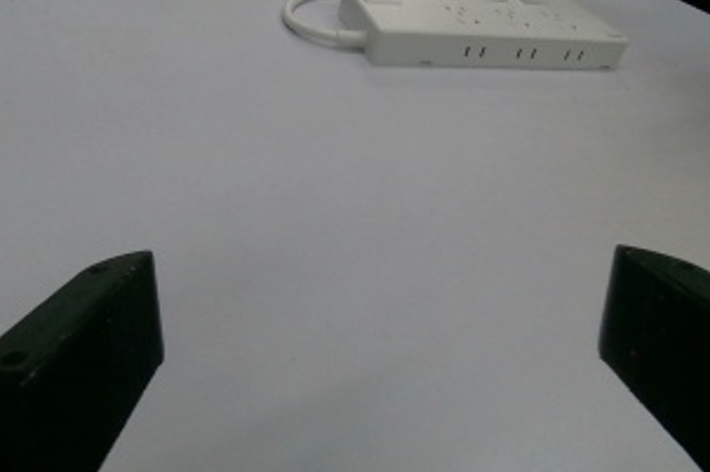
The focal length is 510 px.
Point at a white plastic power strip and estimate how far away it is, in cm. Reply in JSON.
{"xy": [429, 24], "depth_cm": 35.6}
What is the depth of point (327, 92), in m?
0.317
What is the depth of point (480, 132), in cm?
31.0
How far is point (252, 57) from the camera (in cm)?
33.5
